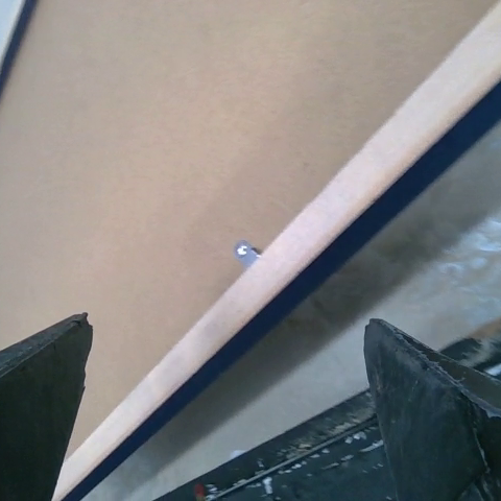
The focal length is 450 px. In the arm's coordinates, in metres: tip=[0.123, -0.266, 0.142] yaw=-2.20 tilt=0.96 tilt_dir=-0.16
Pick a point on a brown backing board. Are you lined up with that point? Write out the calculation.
Brown backing board: at (199, 136)
Going straight down, the gripper lands at: (256, 320)
Error right in the image ≈ -0.091 m
Error up in the image ≈ 0.095 m
Image right, in the arm's axes = (cos(yaw), sin(yaw)) = (cos(-2.20), sin(-2.20)) = (-0.589, -0.808)
Image up, in the arm's axes = (-sin(yaw), cos(yaw)) = (0.808, -0.589)
Move = error right · image right + error up · image up = -0.091 · (-0.589, -0.808) + 0.095 · (0.808, -0.589) = (0.130, 0.018) m
New position = tip + move = (0.123, -0.266) + (0.130, 0.018) = (0.253, -0.248) m
Distance to move = √(0.130² + 0.018²) = 0.131 m
Lined up (within 0.02 m)? 0.131 ≥ 0.02, so no
